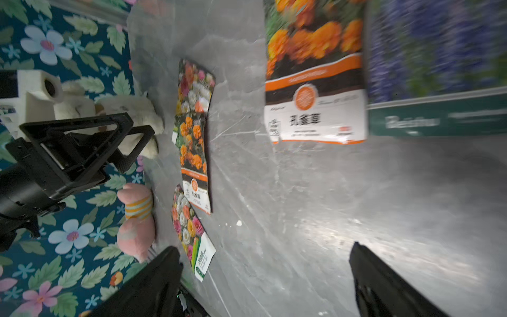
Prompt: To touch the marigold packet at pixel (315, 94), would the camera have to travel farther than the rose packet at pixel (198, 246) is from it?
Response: no

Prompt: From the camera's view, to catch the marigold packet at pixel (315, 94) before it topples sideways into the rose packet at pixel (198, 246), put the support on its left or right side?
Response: left

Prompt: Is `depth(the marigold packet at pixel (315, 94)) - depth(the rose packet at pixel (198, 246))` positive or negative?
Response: negative

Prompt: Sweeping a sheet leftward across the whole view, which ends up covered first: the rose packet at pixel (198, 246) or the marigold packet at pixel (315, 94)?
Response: the marigold packet

